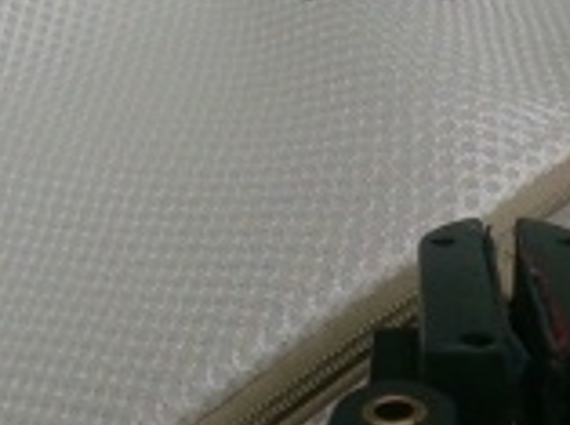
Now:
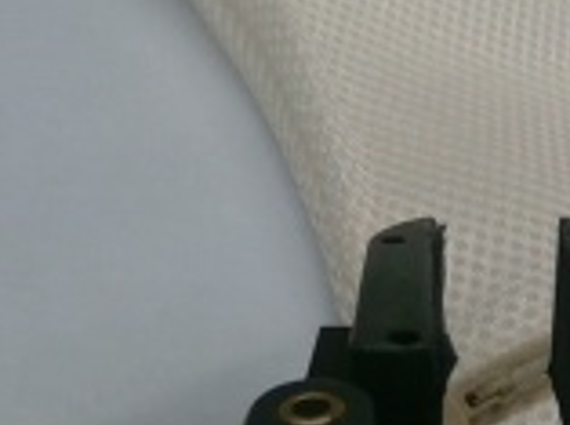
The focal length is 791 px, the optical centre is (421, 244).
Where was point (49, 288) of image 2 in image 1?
out of view
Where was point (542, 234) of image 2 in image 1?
out of view
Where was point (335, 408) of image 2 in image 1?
on the gripper
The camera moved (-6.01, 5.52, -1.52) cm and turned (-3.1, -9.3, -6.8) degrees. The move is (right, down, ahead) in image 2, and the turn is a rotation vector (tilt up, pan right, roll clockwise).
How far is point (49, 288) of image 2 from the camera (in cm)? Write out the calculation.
Same point in image 1: out of view, so can't triangulate
Estimated depth ≈ 18.2 cm
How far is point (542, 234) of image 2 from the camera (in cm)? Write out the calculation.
Same point in image 1: out of view, so can't triangulate
Estimated depth ≈ 18.9 cm
